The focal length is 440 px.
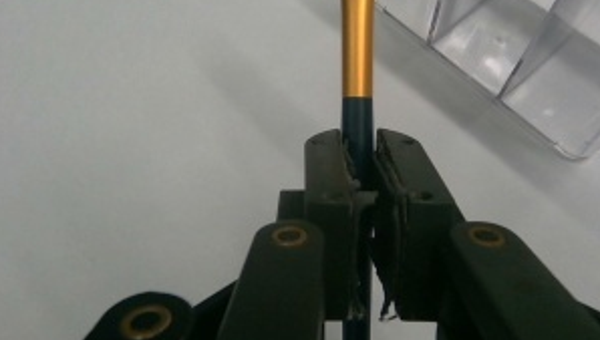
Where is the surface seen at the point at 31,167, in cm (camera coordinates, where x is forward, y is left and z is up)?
(20.4, 12.2, 0.1)

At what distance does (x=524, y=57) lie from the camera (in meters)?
0.163

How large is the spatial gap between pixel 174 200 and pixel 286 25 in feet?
0.335

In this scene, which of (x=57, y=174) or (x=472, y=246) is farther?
(x=57, y=174)

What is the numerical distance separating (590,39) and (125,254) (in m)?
0.229

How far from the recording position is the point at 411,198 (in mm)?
76

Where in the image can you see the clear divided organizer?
(574,29)

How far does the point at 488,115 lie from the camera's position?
0.190 meters

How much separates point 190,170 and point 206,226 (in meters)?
0.027

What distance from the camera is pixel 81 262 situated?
185 mm

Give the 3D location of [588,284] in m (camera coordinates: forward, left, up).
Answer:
(0.161, -0.108, -0.043)

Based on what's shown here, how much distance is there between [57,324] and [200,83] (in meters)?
0.117

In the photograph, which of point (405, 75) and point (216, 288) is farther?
point (405, 75)

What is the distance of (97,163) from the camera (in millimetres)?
201

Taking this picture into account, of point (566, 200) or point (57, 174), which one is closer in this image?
point (566, 200)

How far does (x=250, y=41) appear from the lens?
0.217 m

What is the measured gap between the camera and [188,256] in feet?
0.594

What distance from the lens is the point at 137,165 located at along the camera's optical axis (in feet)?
0.650
